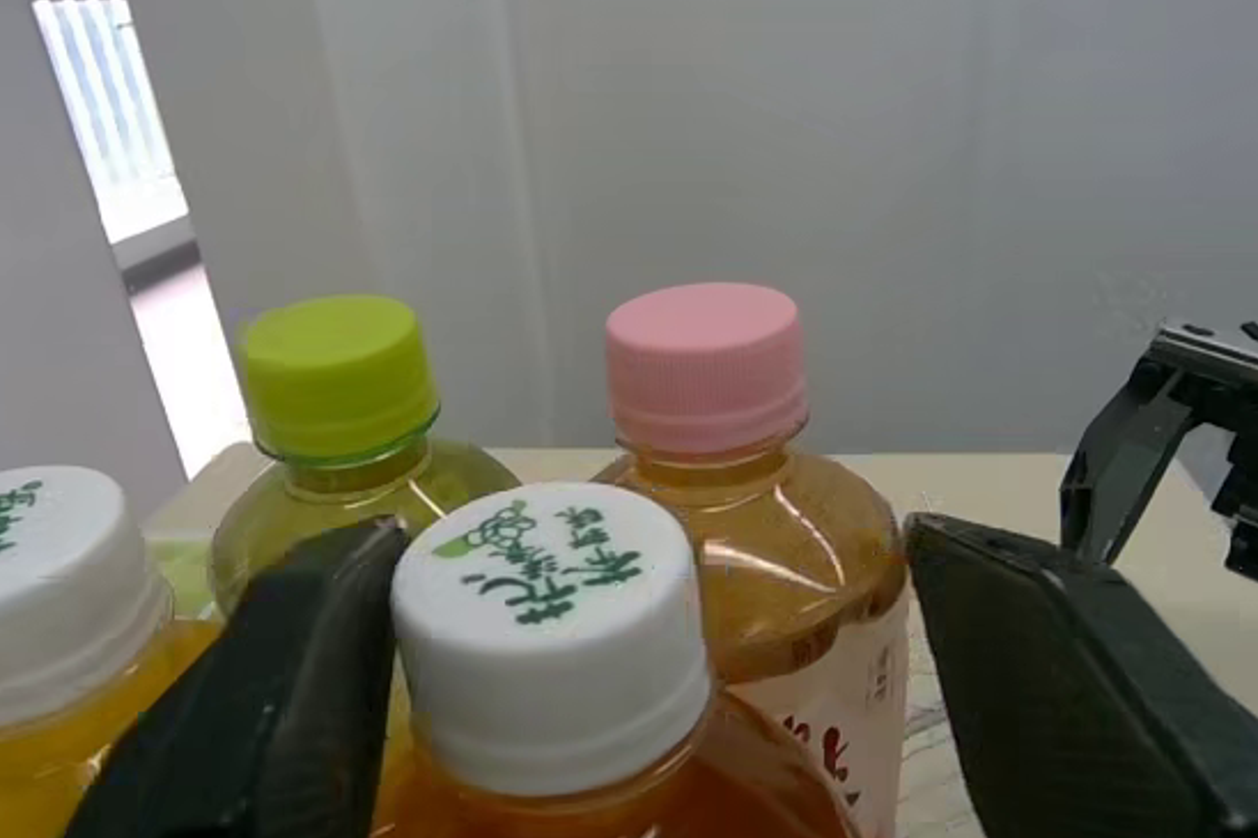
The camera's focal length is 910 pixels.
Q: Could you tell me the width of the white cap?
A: Roughly 2.9 cm.
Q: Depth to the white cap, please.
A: Roughly 7.8 cm.
